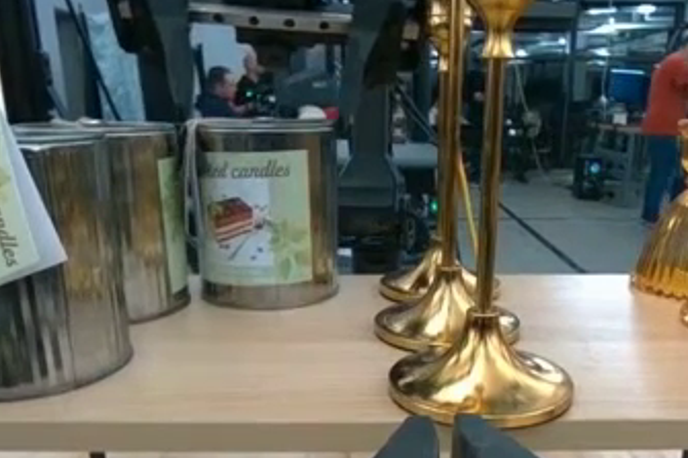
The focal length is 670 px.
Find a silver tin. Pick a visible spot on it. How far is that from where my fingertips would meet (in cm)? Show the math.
Where the fingertips would meet: pixel (448, 440), depth ≈ 10.9 cm
Silver tin: pixel (268, 161), depth ≈ 31.6 cm
Ahead = object depth − fingertip depth = 31.6 − 10.9 = 20.7 cm
Right of the fingertips ≈ -6.5 cm
Down from the fingertips ≈ -9.7 cm
Distance = √(ahead² + right² + down²) = √(20.7² + (-6.5)² + (-9.7)²) = 23.8 cm
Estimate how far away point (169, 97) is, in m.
0.36
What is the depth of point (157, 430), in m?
0.23
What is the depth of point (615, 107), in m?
5.14
